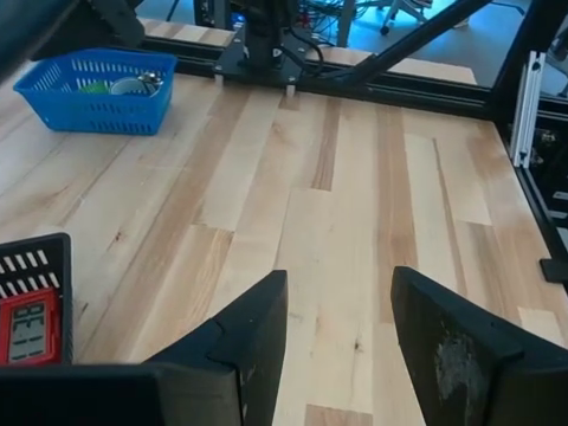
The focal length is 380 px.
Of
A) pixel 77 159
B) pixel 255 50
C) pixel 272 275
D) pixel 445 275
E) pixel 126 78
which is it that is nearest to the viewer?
pixel 272 275

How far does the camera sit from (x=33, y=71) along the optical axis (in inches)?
17.68

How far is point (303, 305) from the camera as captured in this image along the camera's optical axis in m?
0.319

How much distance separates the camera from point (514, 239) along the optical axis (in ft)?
1.267

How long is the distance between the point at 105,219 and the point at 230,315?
339mm

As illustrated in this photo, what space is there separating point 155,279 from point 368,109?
0.384 m

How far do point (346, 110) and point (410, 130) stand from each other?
0.311 feet

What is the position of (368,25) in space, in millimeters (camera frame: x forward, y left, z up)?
(2906, -652, 1440)

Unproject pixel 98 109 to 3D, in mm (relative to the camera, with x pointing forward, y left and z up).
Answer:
(449, 210, 118)

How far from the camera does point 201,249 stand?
14.03 inches

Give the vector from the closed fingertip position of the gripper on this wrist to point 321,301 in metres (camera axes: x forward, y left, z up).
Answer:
(0.214, -0.015, -0.055)

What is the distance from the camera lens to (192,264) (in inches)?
13.54

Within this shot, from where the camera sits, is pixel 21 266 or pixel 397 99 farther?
pixel 397 99

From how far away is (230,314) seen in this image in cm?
7.6

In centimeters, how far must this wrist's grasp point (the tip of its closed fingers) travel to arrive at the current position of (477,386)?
5.0

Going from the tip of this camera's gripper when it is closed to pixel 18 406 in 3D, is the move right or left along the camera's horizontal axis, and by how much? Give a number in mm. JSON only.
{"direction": "left", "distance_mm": 42}

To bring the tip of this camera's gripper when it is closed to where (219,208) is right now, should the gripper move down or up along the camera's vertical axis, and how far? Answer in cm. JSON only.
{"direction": "up", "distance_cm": 2.4}

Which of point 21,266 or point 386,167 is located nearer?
point 21,266

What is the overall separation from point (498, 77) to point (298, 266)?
1.368 ft

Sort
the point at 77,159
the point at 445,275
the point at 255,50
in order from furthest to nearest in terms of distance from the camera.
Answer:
the point at 255,50 > the point at 77,159 > the point at 445,275

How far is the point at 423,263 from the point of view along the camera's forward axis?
1.174 ft

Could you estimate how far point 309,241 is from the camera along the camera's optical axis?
36.9 cm

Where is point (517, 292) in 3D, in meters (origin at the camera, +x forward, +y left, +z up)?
(0.338, -0.216, -0.074)

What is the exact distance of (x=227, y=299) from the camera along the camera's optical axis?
320 millimetres

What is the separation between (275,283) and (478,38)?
345.2 centimetres

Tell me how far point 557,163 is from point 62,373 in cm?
71.0

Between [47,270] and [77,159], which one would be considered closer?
[47,270]
